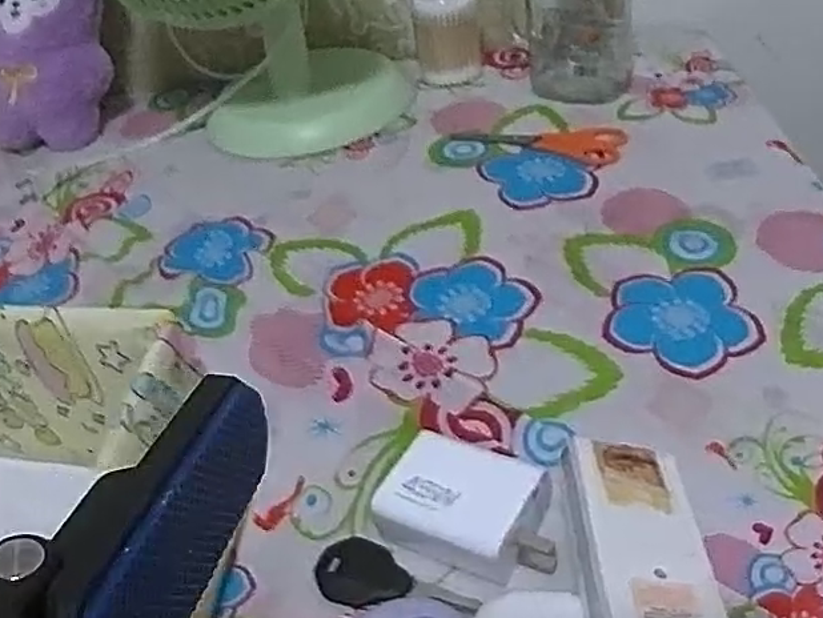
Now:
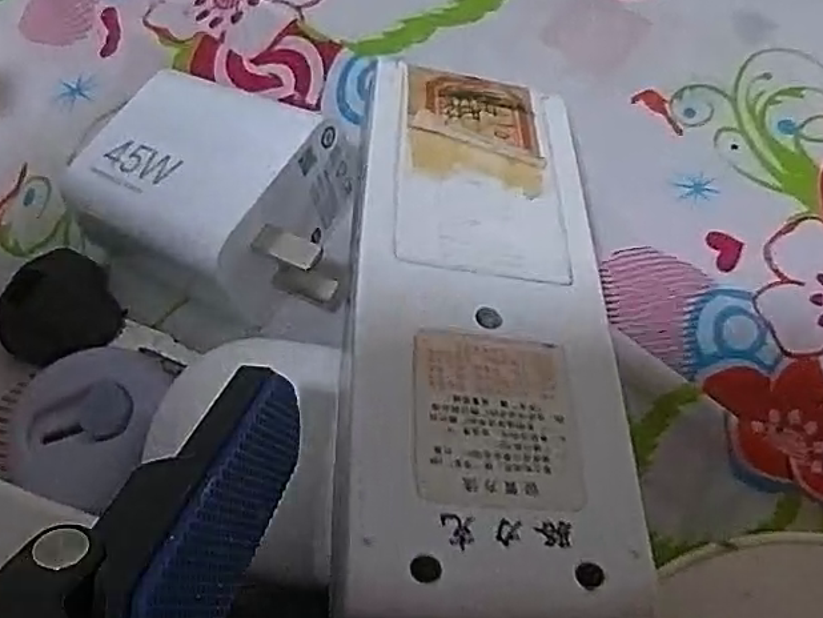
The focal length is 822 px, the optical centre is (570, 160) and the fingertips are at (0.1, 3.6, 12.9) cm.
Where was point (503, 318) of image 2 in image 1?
[666, 573]
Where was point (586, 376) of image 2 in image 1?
[707, 598]
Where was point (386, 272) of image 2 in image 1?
[610, 554]
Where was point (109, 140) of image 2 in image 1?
[402, 475]
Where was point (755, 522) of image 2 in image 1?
out of view
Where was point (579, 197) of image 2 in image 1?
[690, 512]
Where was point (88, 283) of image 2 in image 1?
[382, 558]
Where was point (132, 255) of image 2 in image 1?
[415, 542]
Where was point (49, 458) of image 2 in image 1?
out of view
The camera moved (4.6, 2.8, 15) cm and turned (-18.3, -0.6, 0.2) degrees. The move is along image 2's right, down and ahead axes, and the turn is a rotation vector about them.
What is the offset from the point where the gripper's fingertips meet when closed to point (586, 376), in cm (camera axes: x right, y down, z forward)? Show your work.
In image 1: (707, 598)
Lens distortion: too large to triangulate
Depth by eye ≈ 12.7 cm
Right of the camera = (x − centre x) × depth ÷ focal length = (586 − 570) × 12.7 ÷ 822 = 0.2 cm
Down from the camera = (y − centre y) × depth ÷ focal length = (376 − 160) × 12.7 ÷ 822 = 3.3 cm
From the fingertips = (right, down, depth) − fingertips = (0.2, 3.3, 12.7) − (0.1, 3.6, 12.9) = (0.1, -0.3, -0.2) cm
Between the fingers? yes
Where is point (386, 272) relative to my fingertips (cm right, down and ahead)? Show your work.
In image 1: (610, 554)
Lens distortion: large, but it mostly cancels out here
With the camera's turn undone = (610, 554) rotated by (18.3, 0.6, -0.2) degrees = (615, 265)
Parallax in x = 615 − 386 = 229 px
Pixels from centre = 615 − 570 = 45 px
Depth = (focal length × move right − pixels from centre × move ahead) ÷ parallax = (822 × 4.6 − 45 × 15) ÷ 229 = (3781.2 − 675) ÷ 229 = 3106.2 ÷ 229 = 13.6 cm
Right of the camera = (x − centre x) × depth ÷ focal length = (386 − 570) × 13.6 ÷ 822 = -3.0 cm
Down from the camera = (y − centre y) × depth ÷ focal length = (272 − 160) × 13.6 ÷ 822 = 1.9 cm
From the fingertips = (right, down, depth) − fingertips = (-3.0, 1.9, 13.6) − (0.1, 3.6, 12.9) = (-3.1, -1.7, 0.7) cm
Between the fingers? maybe
